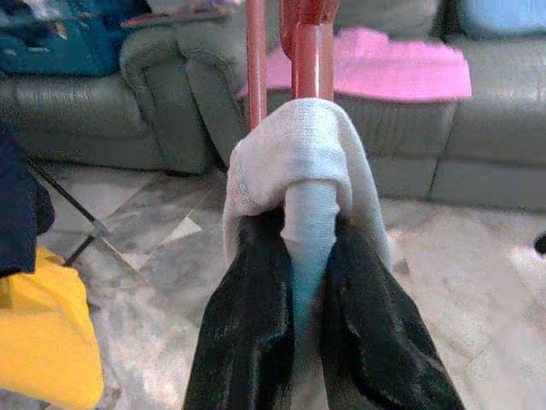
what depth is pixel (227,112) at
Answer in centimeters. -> Estimated at 103.2 centimeters.
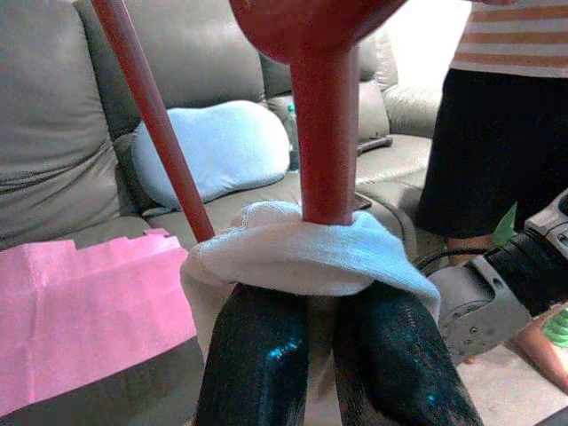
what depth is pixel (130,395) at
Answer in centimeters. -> Estimated at 62.3 centimeters.
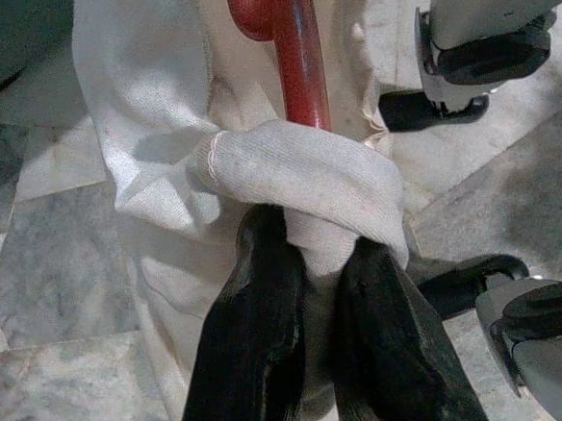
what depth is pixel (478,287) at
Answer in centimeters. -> Estimated at 59.3 centimeters.
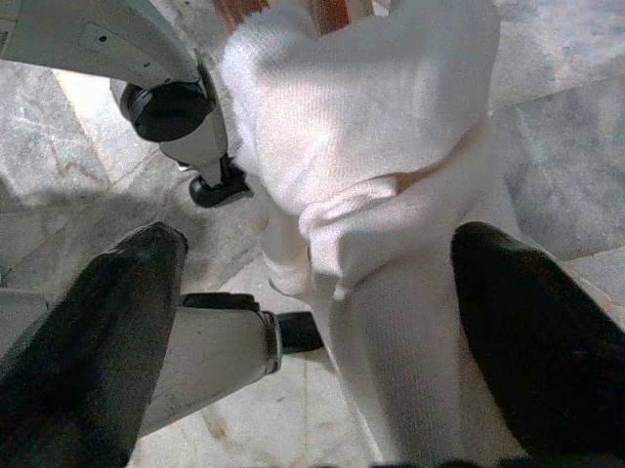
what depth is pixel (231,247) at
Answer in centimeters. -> Estimated at 71.2 centimeters.
